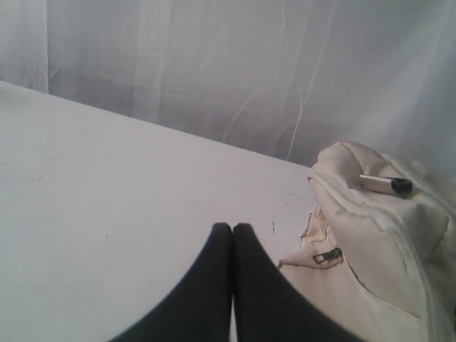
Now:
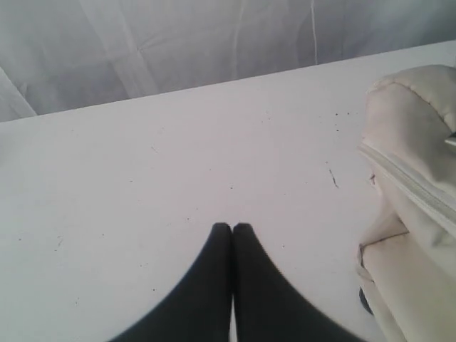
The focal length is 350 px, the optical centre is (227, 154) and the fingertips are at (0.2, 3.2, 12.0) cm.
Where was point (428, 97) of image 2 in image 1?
[358, 158]
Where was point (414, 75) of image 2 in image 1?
[355, 145]
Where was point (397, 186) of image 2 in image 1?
[325, 187]
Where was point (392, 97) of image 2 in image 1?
[338, 151]
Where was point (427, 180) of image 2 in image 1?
[343, 187]
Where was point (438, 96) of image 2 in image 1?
[364, 159]
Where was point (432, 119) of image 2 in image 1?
[356, 168]
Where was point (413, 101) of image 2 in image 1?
[349, 157]
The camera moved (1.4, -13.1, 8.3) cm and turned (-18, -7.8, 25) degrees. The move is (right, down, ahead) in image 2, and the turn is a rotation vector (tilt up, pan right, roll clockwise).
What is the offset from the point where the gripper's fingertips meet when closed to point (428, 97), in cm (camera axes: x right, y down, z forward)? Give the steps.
In image 1: (358, 158)
Lens distortion: small
Without the rotation = (358, 158) rotated by (18, 7.8, -25) degrees = (389, -32)
Shift in y = -32 - 97 = -129 px
Pixels from centre = -32 - 154 = -186 px
Depth = (focal length * move down - pixels from centre * move ahead) / shift = (350 * (-13.1) - (-186) * 8.3) / (-129) = (-4585 - (-1543.8)) / (-129) = -3041.2 / (-129) = 23.6 cm
Right of the camera ≈ 13.4 cm
Down from the camera ≈ -3.8 cm
Offset = (right, down, depth) - fingertips = (13.4, -3.8, 23.6) - (0.2, 3.2, 12.0) = (13.2, -7.0, 11.6) cm
If I closed now, would that point be between the fingertips? no
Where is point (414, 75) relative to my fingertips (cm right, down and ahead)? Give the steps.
In image 1: (355, 145)
Lens distortion: small
Without the rotation = (355, 145) rotated by (18, 7.8, -25) degrees = (381, -46)
Shift in y = -46 - 75 = -121 px
Pixels from centre = -46 - 154 = -200 px
Depth = (focal length * move down - pixels from centre * move ahead) / shift = (350 * (-13.1) - (-200) * 8.3) / (-121) = (-4585 - (-1660)) / (-121) = -2925 / (-121) = 24.2 cm
Right of the camera ≈ 12.8 cm
Down from the camera ≈ -5.4 cm
Offset = (right, down, depth) - fingertips = (12.8, -5.4, 24.2) - (0.2, 3.2, 12.0) = (12.6, -8.6, 12.2) cm
If I closed now, would that point be between the fingertips? no
